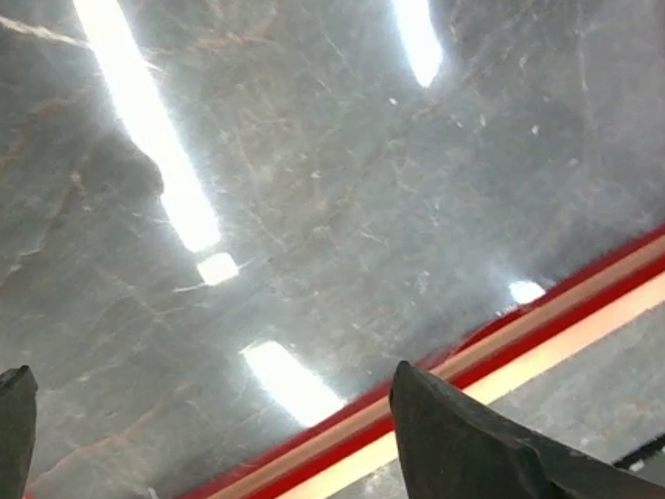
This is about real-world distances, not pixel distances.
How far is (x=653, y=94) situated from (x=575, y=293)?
3.21 inches

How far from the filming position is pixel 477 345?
0.946ft

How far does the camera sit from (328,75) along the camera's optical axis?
0.696 feet

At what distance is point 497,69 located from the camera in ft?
0.793

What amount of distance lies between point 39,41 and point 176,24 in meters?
0.037

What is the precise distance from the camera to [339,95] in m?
0.217

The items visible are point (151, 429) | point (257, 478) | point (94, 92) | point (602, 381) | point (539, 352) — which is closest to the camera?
point (94, 92)

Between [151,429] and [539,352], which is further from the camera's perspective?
[539,352]

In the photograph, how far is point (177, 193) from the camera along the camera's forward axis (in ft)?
0.668

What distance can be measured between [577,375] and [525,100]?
15.0 cm

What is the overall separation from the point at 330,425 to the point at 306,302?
62 millimetres

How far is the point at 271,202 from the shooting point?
22.1 cm

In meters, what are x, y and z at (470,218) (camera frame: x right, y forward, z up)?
(0.050, 0.264, 0.011)

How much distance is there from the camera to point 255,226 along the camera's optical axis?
221 millimetres

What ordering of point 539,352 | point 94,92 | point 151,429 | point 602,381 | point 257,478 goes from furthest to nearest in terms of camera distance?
point 602,381, point 539,352, point 257,478, point 151,429, point 94,92

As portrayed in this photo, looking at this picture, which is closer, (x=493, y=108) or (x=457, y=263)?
(x=493, y=108)

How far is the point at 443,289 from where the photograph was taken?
27.4 centimetres

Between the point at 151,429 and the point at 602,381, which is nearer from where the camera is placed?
the point at 151,429

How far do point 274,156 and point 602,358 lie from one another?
0.691 ft

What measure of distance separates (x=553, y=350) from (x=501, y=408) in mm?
48

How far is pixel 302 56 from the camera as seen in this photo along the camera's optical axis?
0.674ft

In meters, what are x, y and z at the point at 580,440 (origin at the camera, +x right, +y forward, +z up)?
(0.127, 0.367, -0.100)

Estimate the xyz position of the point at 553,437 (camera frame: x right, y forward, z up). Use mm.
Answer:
(110, 354, -95)
